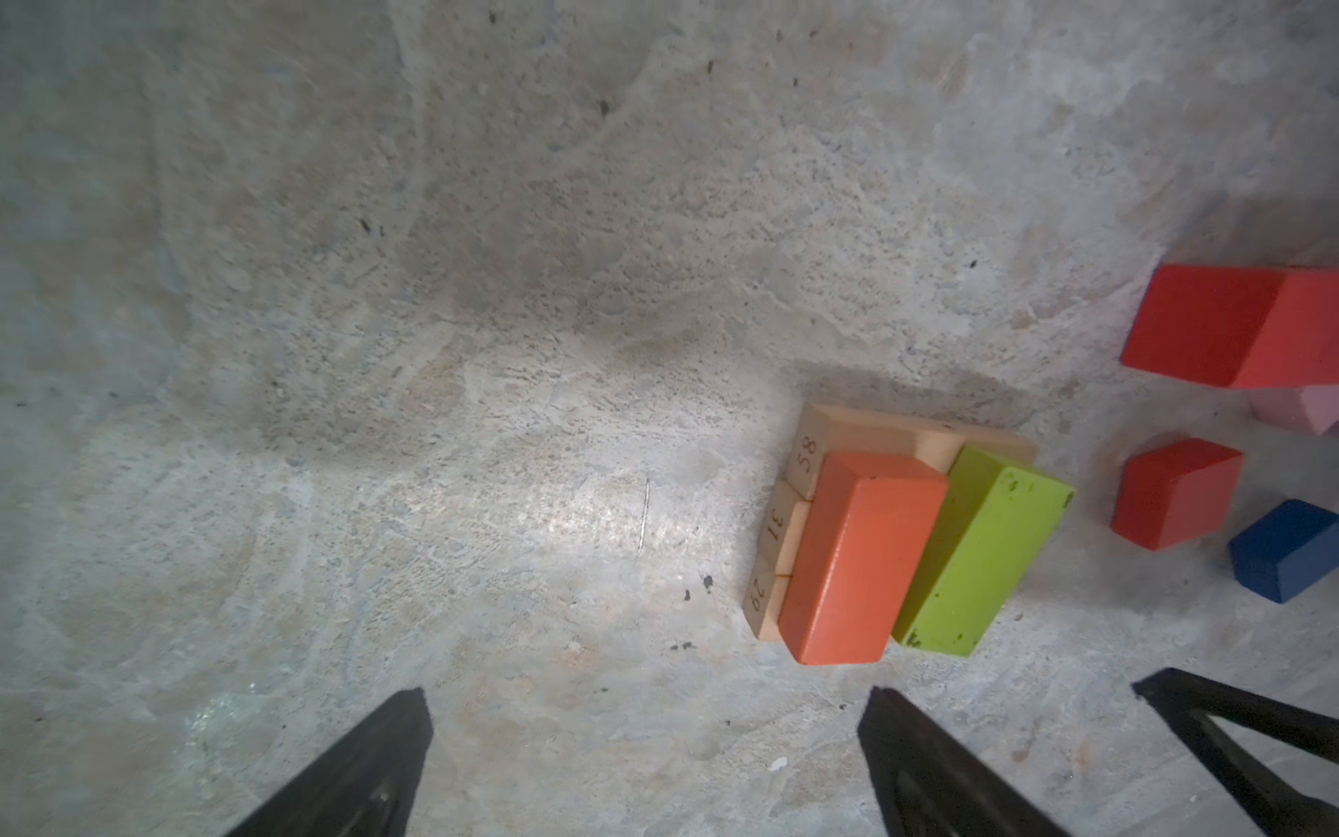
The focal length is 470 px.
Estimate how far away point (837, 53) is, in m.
0.109
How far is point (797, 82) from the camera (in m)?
0.110
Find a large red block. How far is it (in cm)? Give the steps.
Pixel: (881, 495)
Endpoints: (831, 663), (890, 455)
Size in the image = √((890 - 831)² + (663 - 455)²) = 216 px
Physical size ≈ 6.3 cm
Depth = focal length · physical size / size in the image = 470 · 6.3 / 216 = 13.7 cm
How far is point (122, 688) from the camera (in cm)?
13.5
